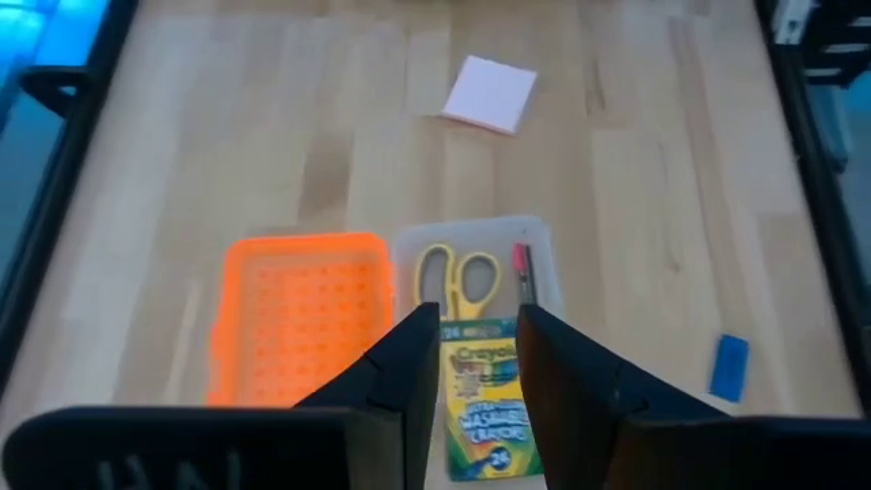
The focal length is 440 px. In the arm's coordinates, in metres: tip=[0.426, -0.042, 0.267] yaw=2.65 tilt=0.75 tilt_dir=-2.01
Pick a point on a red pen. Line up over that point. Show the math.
Red pen: at (521, 274)
Going straight down, the gripper lands at: (473, 399)
Gap right in the image ≈ 0.045 m
Gap up in the image ≈ 0.104 m
Image right, in the arm's axes = (cos(yaw), sin(yaw)) = (cos(2.65), sin(2.65)) = (-0.882, 0.472)
Image up, in the arm's axes = (-sin(yaw), cos(yaw)) = (-0.472, -0.882)
Move = gap right · image right + gap up · image up = 0.045 · (-0.882, 0.472) + 0.104 · (-0.472, -0.882) = (-0.089, -0.070) m
Target = tip + move = (0.426, -0.042) + (-0.089, -0.070) = (0.337, -0.112) m
Distance to move = √((-0.089)² + (-0.070)²) = 0.113 m
Lined up before the move (within 0.02 m)? 0.113 ≥ 0.02, so no
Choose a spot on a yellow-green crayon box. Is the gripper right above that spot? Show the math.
Yellow-green crayon box: at (486, 399)
Going straight down, the gripper lands at: (473, 399)
Gap right in the image ≈ 0.009 m
Gap up in the image ≈ -0.001 m
Image right, in the arm's axes = (cos(yaw), sin(yaw)) = (cos(2.65), sin(2.65)) = (-0.882, 0.472)
Image up, in the arm's axes = (-sin(yaw), cos(yaw)) = (-0.472, -0.882)
Move = gap right · image right + gap up · image up = 0.009 · (-0.882, 0.472) + (-0.001) · (-0.472, -0.882) = (-0.007, 0.005) m
Target = tip + move = (0.426, -0.042) + (-0.007, 0.005) = (0.419, -0.037) m
Distance to move = √((-0.007)² + 0.005²) = 0.009 m
Lined up (within 0.02 m)? 0.009 < 0.02, so yes
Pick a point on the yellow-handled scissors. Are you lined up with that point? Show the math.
Yellow-handled scissors: at (457, 283)
Going straight down, the gripper lands at: (473, 399)
Gap right in the image ≈ -0.009 m
Gap up in the image ≈ 0.096 m
Image right, in the arm's axes = (cos(yaw), sin(yaw)) = (cos(2.65), sin(2.65)) = (-0.882, 0.472)
Image up, in the arm's axes = (-sin(yaw), cos(yaw)) = (-0.472, -0.882)
Move = gap right · image right + gap up · image up = -0.009 · (-0.882, 0.472) + 0.096 · (-0.472, -0.882) = (-0.037, -0.089) m
Target = tip + move = (0.426, -0.042) + (-0.037, -0.089) = (0.389, -0.131) m
Distance to move = √((-0.037)² + (-0.089)²) = 0.096 m
Lined up (within 0.02 m)? 0.096 ≥ 0.02, so no
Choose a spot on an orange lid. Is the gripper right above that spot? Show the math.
Orange lid: at (296, 313)
Going straight down, the gripper lands at: (473, 399)
Gap right in the image ≈ -0.149 m
Gap up in the image ≈ 0.072 m
Image right, in the arm's axes = (cos(yaw), sin(yaw)) = (cos(2.65), sin(2.65)) = (-0.882, 0.472)
Image up, in the arm's axes = (-sin(yaw), cos(yaw)) = (-0.472, -0.882)
Move = gap right · image right + gap up · image up = -0.149 · (-0.882, 0.472) + 0.072 · (-0.472, -0.882) = (0.097, -0.134) m
Target = tip + move = (0.426, -0.042) + (0.097, -0.134) = (0.523, -0.176) m
Distance to move = √(0.097² + (-0.134)²) = 0.165 m
Lined up (within 0.02 m)? 0.165 ≥ 0.02, so no
